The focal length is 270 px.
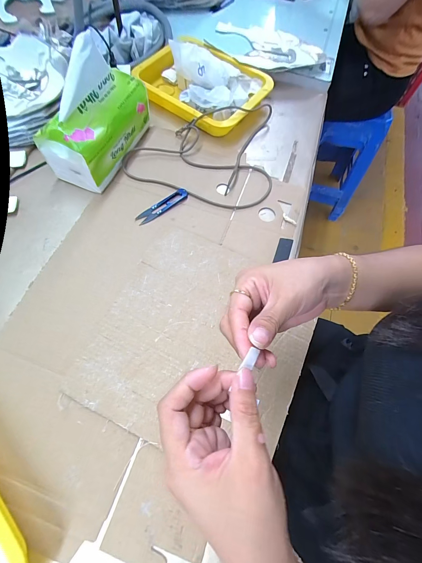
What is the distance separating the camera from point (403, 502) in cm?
17.1

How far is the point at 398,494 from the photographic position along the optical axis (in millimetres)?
175

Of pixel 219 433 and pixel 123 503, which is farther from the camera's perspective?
pixel 123 503

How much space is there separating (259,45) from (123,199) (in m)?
0.501

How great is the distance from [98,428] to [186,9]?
920 mm

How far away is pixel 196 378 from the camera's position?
0.179 m

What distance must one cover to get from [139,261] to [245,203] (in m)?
0.212

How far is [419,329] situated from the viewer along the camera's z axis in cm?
20.5

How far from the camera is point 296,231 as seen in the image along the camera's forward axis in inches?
18.52

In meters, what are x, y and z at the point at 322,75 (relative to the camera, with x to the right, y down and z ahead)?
(0.251, -0.462, 0.612)

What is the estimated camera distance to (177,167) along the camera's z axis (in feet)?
1.679

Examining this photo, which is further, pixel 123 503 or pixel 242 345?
pixel 123 503

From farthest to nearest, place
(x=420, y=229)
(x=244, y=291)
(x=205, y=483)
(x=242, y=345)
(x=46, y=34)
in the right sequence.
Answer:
(x=420, y=229), (x=46, y=34), (x=244, y=291), (x=242, y=345), (x=205, y=483)

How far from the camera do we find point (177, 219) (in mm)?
464

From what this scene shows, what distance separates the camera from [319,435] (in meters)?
0.361

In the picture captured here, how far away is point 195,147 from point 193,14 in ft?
1.399

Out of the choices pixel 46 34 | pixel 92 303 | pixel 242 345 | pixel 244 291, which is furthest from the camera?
pixel 46 34

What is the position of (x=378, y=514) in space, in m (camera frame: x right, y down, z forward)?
(0.109, 0.151, 0.177)

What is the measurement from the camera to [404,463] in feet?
0.598

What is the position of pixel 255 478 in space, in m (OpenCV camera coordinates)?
(0.025, 0.113, 0.157)

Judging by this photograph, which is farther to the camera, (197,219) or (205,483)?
(197,219)

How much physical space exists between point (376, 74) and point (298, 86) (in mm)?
448

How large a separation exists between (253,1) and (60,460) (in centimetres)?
112.5
